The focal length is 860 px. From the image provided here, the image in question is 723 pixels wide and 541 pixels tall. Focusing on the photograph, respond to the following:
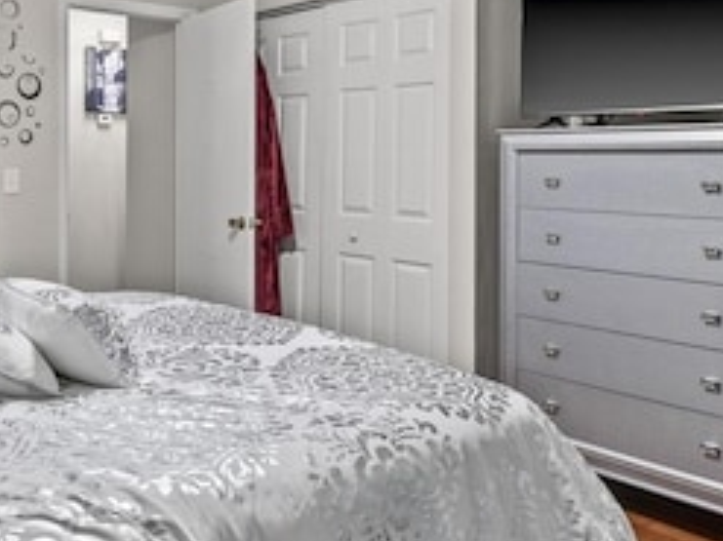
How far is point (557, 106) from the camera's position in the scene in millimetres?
3634

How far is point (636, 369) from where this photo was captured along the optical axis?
128 inches

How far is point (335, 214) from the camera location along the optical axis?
4174 millimetres

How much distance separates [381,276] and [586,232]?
101cm

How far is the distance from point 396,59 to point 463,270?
0.97 metres

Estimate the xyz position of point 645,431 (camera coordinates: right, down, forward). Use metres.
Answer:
(0.93, 0.52, 3.26)

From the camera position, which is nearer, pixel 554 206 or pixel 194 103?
pixel 554 206

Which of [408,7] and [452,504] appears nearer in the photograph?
[452,504]

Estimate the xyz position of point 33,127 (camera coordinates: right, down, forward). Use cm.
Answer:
(-159, -69, 390)

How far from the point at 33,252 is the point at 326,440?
2.95 meters

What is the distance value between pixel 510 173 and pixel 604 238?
1.43ft

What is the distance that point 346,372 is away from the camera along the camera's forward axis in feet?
6.41

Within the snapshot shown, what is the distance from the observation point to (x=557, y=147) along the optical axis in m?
3.32

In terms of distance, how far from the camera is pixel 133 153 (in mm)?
4814

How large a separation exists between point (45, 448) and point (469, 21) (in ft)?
8.95

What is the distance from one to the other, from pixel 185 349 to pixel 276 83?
2.53 metres

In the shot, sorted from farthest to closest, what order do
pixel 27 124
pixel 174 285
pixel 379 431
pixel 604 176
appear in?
pixel 174 285 > pixel 27 124 > pixel 604 176 > pixel 379 431

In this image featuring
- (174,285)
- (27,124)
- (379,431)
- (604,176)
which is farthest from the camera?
(174,285)

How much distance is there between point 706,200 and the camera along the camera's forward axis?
3.03 meters

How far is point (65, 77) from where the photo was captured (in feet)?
13.0

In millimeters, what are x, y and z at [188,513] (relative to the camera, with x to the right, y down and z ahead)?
(-250, 338, 1237)

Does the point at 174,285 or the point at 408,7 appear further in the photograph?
the point at 174,285

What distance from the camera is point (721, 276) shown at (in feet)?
9.99
